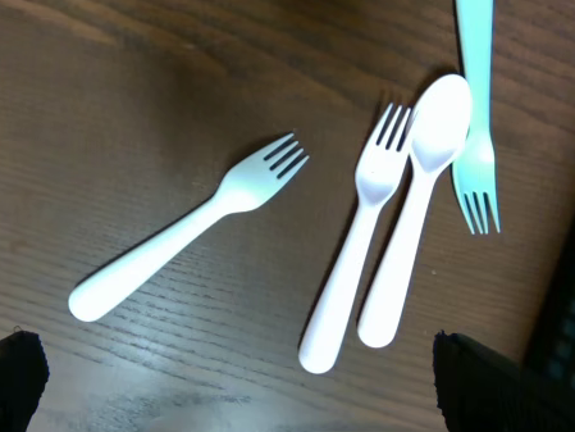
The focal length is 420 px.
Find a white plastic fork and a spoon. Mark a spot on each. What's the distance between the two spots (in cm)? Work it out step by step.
White plastic fork: at (380, 164), depth ≈ 23.7 cm
Spoon: at (441, 113), depth ≈ 23.1 cm
Offset across the image ≈ 4.2 cm
Depth offset = 23.7 − 23.1 = 0.6 cm
Total distance = √(offset across the image² + depth offset²) = √(4.2² + 0.6²) = 4.2 cm
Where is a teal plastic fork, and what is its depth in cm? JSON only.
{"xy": [475, 164], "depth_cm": 23.8}
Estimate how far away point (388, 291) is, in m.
0.243
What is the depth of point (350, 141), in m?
0.238
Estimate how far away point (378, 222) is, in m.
0.244
